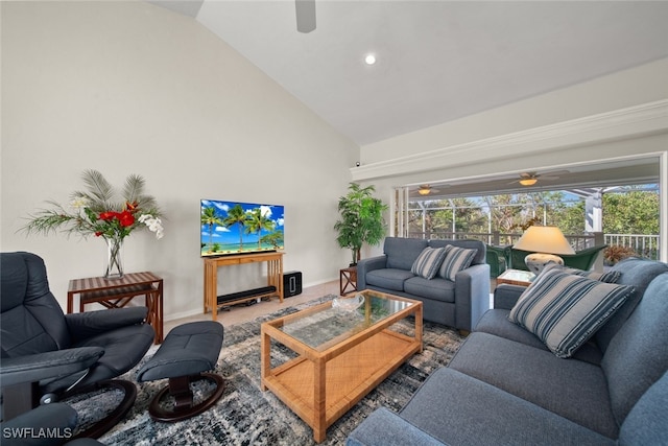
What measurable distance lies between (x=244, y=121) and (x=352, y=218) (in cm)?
245

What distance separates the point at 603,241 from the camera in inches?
194

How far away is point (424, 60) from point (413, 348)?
3.21 meters

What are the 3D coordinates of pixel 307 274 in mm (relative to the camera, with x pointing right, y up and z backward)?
(-473, -909, -4445)

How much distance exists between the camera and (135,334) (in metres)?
1.67

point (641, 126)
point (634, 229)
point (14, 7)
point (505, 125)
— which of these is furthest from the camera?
point (634, 229)

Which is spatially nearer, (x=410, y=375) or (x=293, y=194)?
(x=410, y=375)

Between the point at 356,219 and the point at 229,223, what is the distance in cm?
232

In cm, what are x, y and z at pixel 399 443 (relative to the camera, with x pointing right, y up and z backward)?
(18, -61, -70)

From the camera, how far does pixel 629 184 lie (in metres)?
5.05

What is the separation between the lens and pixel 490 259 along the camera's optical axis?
4.45 metres

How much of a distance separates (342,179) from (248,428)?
430cm

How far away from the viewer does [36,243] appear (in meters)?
2.26

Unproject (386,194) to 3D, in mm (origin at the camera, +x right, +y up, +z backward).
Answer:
(1097, 586, -5203)

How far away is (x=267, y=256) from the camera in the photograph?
3.50 metres

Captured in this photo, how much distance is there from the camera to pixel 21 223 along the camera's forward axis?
7.23ft

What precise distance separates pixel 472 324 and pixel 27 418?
2886 millimetres

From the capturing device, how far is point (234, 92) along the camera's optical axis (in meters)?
3.48

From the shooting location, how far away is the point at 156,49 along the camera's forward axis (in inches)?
113

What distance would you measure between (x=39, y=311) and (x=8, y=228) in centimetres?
130

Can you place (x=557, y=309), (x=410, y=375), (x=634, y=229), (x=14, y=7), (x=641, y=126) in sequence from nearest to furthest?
(x=557, y=309) → (x=410, y=375) → (x=14, y=7) → (x=641, y=126) → (x=634, y=229)

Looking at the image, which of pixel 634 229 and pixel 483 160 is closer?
pixel 483 160

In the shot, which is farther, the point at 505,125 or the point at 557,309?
the point at 505,125
